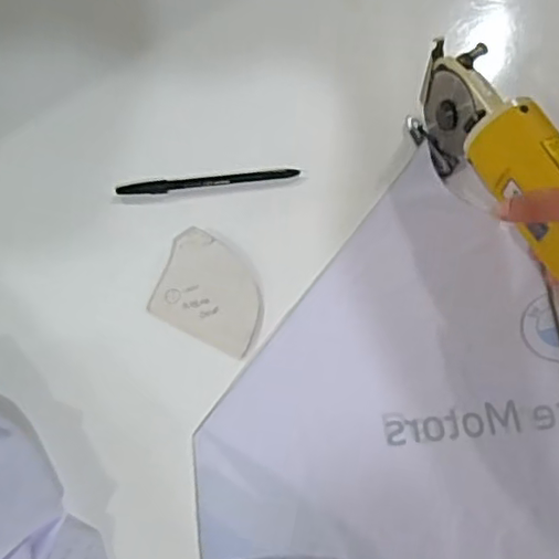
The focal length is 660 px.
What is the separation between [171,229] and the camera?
52.9 centimetres

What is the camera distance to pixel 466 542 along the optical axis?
433mm

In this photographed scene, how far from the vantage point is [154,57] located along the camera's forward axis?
58.5cm

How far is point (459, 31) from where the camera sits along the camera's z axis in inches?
25.38

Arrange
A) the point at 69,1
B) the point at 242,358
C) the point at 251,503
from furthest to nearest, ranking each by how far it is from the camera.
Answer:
the point at 69,1 → the point at 242,358 → the point at 251,503

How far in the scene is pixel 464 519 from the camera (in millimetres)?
439

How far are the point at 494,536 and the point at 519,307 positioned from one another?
0.570 ft

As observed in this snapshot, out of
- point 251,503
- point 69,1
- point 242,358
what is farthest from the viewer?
point 69,1

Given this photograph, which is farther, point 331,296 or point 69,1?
point 69,1

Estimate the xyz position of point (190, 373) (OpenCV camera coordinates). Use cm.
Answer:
(-6.5, 6.9, 47.5)

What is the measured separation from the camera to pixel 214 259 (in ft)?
1.670

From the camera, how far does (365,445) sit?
0.459 m

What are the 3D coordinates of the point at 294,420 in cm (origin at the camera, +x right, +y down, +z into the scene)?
(1.1, 10.1, 46.4)

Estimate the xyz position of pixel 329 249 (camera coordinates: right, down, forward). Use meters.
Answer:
(0.040, -0.024, 0.525)

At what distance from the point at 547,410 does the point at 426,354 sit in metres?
0.095

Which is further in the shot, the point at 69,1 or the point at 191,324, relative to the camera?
the point at 69,1

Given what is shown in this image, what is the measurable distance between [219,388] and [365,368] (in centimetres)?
11.0

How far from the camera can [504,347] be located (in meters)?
0.495

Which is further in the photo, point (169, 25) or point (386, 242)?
point (169, 25)

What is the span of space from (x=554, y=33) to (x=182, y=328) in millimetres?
447

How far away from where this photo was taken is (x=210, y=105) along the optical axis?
1.894 ft

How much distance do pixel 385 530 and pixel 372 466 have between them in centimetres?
4.4

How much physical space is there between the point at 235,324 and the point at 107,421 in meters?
0.116
